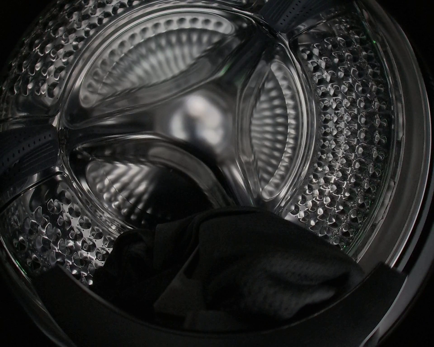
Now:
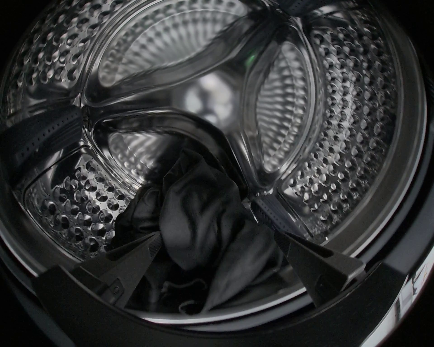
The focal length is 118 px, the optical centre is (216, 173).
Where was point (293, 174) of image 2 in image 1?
[293, 199]
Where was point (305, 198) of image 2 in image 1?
[311, 224]
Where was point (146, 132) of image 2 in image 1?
[128, 161]
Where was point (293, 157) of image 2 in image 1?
[291, 181]
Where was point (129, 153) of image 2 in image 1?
[109, 184]
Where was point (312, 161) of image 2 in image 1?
[312, 183]
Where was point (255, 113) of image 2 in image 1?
[250, 138]
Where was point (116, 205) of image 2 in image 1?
[93, 246]
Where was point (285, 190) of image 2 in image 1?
[286, 217]
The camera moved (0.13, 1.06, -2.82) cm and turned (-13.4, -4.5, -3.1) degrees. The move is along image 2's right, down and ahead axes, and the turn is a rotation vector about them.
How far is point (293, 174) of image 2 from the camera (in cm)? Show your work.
Same point in image 1: (293, 199)
Lens distortion: too large to triangulate
Depth by eye: about 25.2 cm
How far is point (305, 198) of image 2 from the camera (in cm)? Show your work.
Same point in image 1: (311, 224)
Lens distortion: too large to triangulate
Depth by eye: about 21.4 cm
